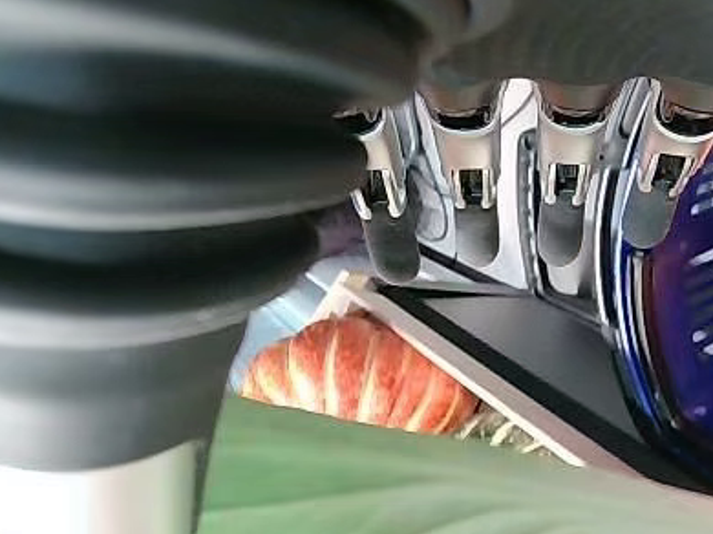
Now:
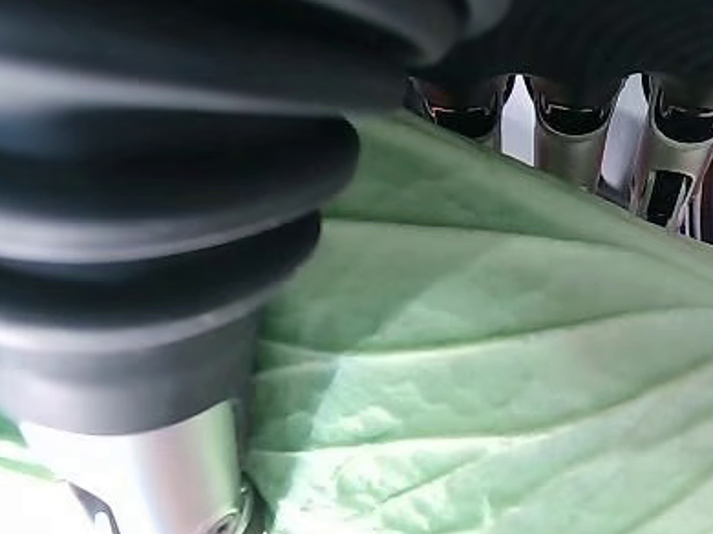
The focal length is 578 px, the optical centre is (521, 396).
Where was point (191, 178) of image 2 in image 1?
on the gripper
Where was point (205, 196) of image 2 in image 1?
on the gripper
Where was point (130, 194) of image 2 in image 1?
on the gripper
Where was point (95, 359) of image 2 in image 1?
on the gripper
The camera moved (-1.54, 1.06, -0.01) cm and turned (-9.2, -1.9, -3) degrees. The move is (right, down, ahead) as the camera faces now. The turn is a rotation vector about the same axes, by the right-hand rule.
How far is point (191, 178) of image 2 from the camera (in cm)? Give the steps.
Match in image 1: it moves with the camera, so can't triangulate
Depth by eye ≈ 4.8 cm
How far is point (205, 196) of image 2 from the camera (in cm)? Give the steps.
Match in image 1: it moves with the camera, so can't triangulate
Depth by eye ≈ 4.9 cm
